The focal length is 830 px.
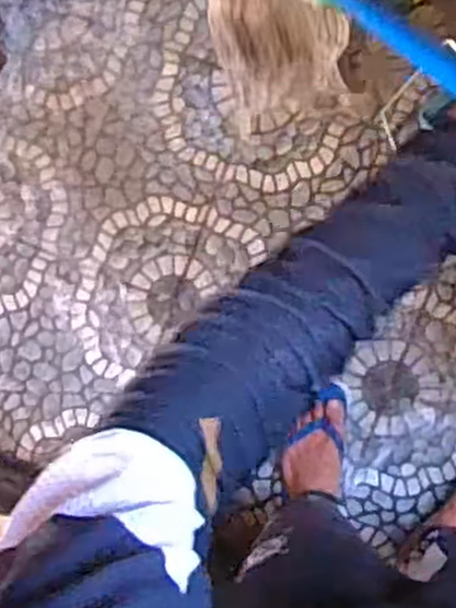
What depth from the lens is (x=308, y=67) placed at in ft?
4.568

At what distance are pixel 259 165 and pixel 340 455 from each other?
1.667 ft

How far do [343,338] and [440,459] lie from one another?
3.335ft

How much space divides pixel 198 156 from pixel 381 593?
98.6 centimetres

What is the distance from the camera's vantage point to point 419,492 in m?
1.380

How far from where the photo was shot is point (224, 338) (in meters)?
0.434

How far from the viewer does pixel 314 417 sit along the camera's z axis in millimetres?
1365

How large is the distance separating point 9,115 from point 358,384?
75.5cm

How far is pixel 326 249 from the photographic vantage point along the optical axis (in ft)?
1.451

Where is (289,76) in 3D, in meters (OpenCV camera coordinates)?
(0.100, -0.368, 1.391)

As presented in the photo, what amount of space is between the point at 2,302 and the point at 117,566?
1.208 metres

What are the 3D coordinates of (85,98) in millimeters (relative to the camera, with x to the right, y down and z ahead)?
(-242, -345, 1449)

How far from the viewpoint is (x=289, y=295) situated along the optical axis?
1.433ft

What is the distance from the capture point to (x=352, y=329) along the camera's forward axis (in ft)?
1.437

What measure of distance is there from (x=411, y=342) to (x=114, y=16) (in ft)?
2.436

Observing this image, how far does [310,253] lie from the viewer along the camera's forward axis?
1.455 feet

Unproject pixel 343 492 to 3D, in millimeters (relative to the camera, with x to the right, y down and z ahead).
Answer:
(195, 318, 1383)

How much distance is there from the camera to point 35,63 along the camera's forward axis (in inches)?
57.58
